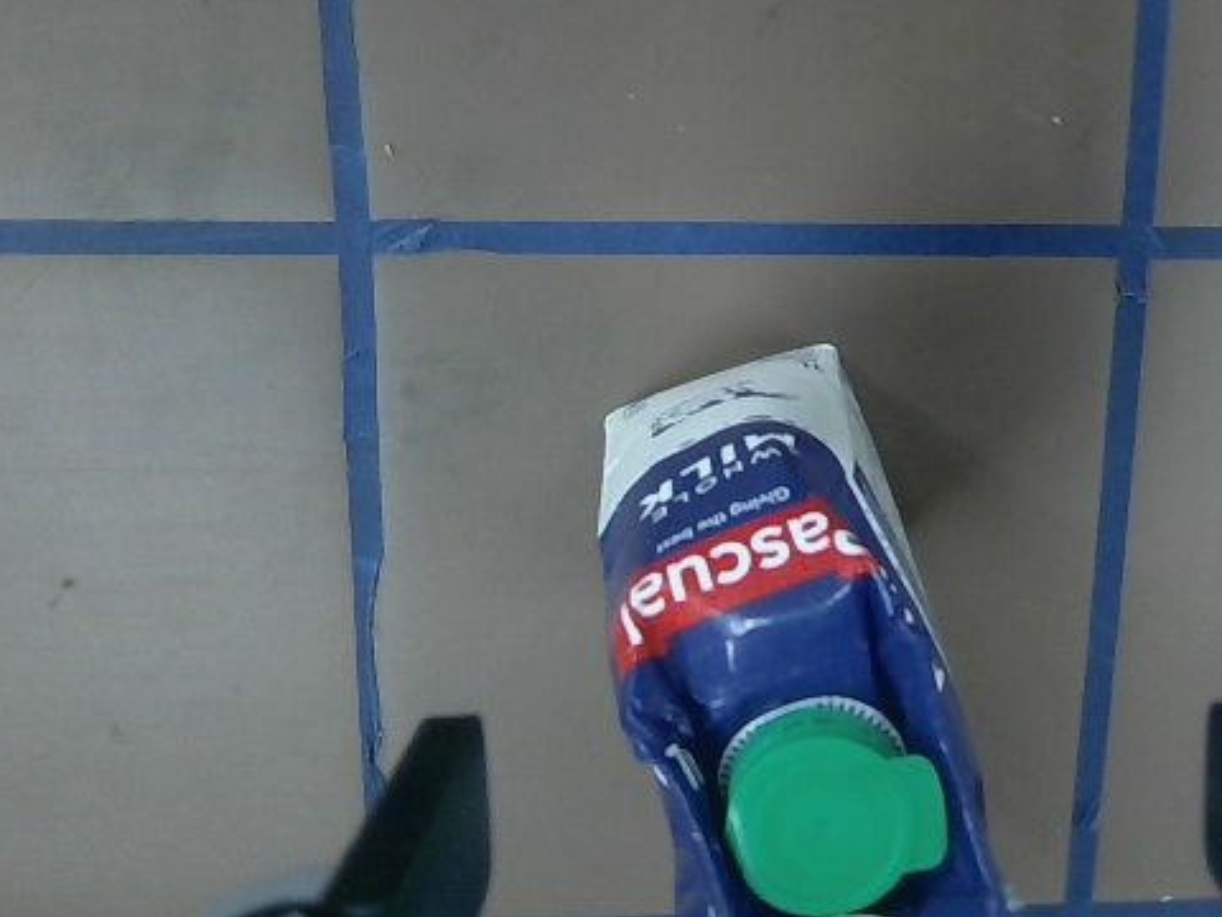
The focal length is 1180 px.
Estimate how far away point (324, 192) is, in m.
0.349
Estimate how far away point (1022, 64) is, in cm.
35.3
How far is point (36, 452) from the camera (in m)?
0.360
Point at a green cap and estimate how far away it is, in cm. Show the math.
Location: (823, 818)
Edges: (726, 813), (943, 813)
Apparent size = 943 - 726 = 217 px
Actual size ≈ 3.4 cm
Depth = focal length · actual size / apparent size = 1180 · 3.4 / 217 = 18.5 cm
